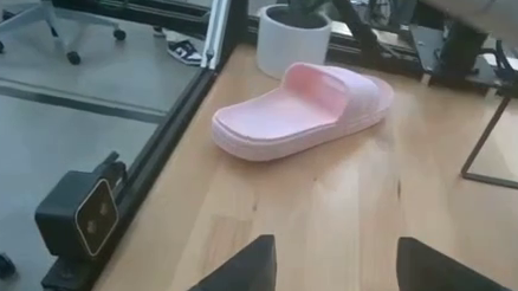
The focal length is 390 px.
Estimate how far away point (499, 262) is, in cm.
35.1
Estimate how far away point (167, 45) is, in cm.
244.9
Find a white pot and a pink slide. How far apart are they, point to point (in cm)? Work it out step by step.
White pot: pixel (289, 44), depth ≈ 51.1 cm
Pink slide: pixel (329, 101), depth ≈ 43.3 cm
Gap across the image ≈ 10.6 cm
Depth gap = 51.1 - 43.3 = 7.8 cm
Total distance = sqrt(gap across the image^2 + depth gap^2) = sqrt(10.6^2 + 7.8^2) = 13.2 cm
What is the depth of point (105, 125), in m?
1.77
